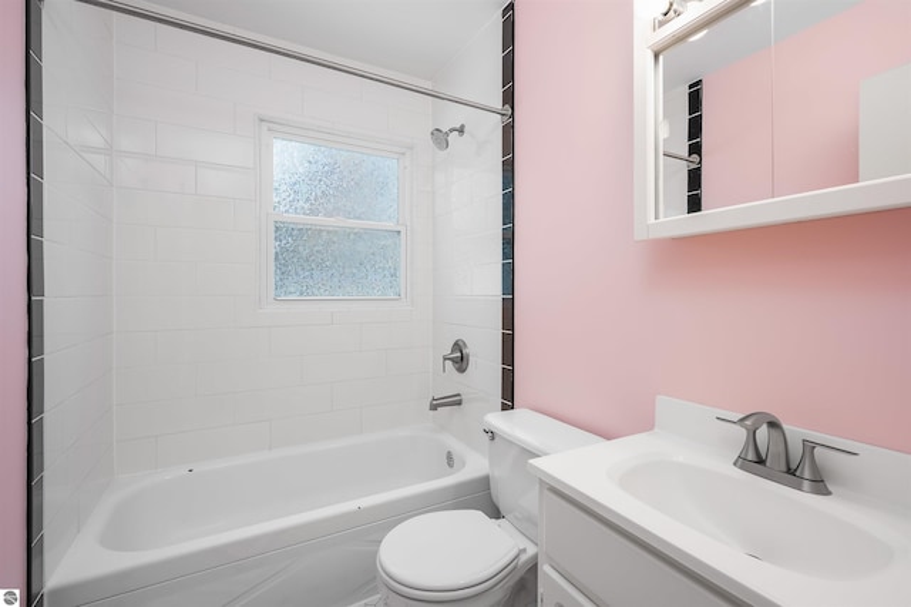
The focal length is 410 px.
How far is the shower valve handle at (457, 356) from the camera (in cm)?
219.9
